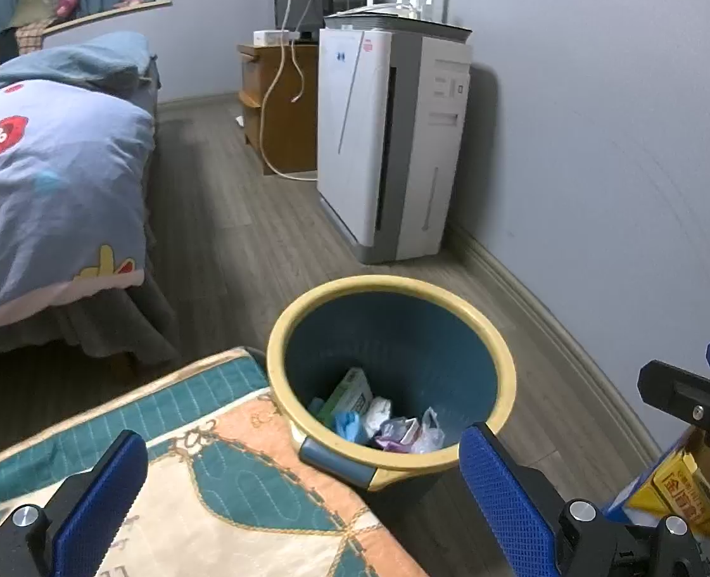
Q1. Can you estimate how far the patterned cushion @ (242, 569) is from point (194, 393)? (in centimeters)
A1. I get 18.5 centimeters.

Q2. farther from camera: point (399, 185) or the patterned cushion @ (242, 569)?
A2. Point (399, 185), I'd say.

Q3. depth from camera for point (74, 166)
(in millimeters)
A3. 351 millimeters or so.

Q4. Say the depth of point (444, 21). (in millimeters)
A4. Around 844 millimeters.

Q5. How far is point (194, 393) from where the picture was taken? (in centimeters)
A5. Estimated at 35.9 centimeters.

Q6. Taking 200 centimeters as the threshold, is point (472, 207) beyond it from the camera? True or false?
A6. false

